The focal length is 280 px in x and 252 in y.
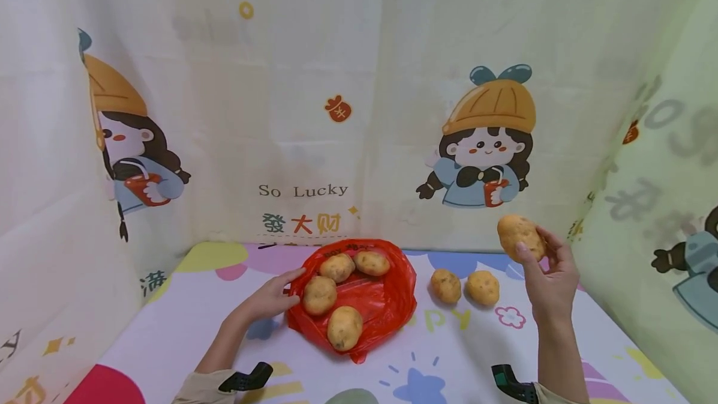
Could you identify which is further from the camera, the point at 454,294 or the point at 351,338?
the point at 454,294

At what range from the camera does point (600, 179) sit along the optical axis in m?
0.689

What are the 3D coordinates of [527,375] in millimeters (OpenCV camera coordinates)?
(300, 344, 490)

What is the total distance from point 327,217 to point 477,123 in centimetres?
43.9

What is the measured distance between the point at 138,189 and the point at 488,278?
0.795 m

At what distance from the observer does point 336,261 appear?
25.23 inches

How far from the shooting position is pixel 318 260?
0.636 metres

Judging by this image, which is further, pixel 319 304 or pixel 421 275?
pixel 421 275

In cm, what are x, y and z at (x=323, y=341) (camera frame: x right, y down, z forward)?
(-6.2, 27.4, 49.2)

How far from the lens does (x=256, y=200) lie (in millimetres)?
677

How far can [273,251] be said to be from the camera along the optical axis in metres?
0.738

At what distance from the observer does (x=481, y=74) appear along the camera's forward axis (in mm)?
572

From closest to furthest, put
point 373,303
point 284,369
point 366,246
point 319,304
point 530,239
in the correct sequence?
1. point 530,239
2. point 284,369
3. point 319,304
4. point 373,303
5. point 366,246

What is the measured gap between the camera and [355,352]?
49.9cm

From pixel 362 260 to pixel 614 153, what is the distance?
2.175ft

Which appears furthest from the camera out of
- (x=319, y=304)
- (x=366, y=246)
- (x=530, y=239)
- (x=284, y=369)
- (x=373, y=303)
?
(x=366, y=246)

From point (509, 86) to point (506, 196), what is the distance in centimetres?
29.5

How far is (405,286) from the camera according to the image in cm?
59.5

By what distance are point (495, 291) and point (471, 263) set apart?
0.180 metres

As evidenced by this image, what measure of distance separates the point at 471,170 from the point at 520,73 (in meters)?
0.247

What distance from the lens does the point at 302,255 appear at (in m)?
0.736

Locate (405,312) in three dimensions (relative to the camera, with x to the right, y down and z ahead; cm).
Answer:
(9.4, 24.8, 55.7)

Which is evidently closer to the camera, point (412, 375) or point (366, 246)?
point (412, 375)
